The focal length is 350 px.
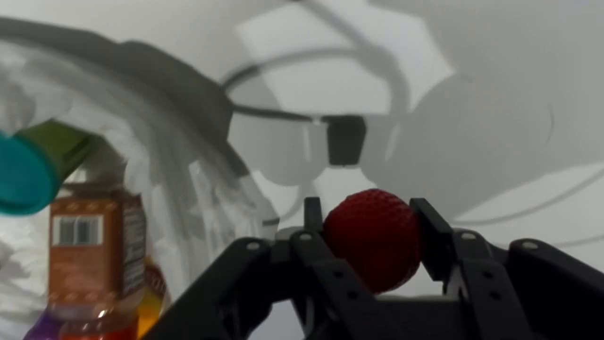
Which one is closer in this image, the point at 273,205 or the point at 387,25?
the point at 387,25

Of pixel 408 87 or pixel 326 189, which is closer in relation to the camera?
pixel 408 87

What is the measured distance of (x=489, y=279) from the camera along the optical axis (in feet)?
0.31

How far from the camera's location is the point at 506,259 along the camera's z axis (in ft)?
0.39

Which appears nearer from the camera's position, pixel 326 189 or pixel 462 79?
pixel 462 79

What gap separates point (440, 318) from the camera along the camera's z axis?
89mm

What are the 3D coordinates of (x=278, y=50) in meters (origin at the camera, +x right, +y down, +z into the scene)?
(-0.014, -0.069, 0.197)

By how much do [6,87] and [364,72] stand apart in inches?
6.96

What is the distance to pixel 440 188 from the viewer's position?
25.7 centimetres

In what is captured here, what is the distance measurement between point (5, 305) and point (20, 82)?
0.26 meters

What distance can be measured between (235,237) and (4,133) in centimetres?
13.6

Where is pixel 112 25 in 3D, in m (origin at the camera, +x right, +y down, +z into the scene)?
(-0.104, -0.079, 0.187)

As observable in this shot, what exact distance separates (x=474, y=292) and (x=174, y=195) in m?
0.16

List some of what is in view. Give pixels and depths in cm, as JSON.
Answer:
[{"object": "red dimpled ball", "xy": [373, 245], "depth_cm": 13.6}]

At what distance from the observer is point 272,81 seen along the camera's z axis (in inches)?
8.16

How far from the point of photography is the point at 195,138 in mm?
213

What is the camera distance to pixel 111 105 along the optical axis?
0.18 meters

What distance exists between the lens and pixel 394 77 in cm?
20.7
